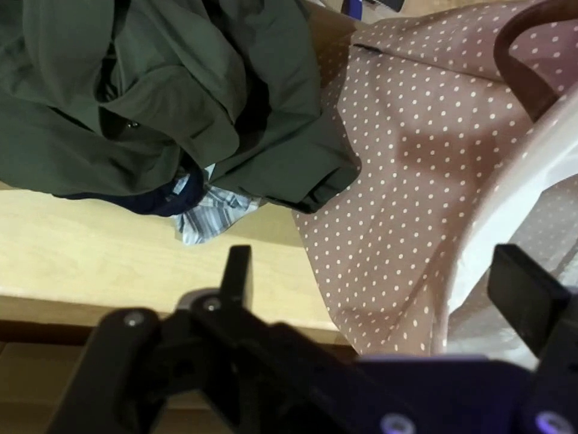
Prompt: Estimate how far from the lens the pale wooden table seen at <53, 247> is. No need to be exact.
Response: 61 centimeters.

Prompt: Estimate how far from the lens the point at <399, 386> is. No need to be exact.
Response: 9 centimeters.

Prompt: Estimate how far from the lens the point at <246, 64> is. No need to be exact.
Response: 42 centimeters.

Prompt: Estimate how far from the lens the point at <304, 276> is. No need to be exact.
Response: 73 centimeters.

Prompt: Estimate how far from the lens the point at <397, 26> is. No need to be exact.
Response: 52 centimeters.

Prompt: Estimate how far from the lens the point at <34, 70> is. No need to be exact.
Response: 41 centimeters.

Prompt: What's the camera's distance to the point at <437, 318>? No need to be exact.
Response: 31 centimeters.

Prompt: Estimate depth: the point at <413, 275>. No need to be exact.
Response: 41 centimeters.

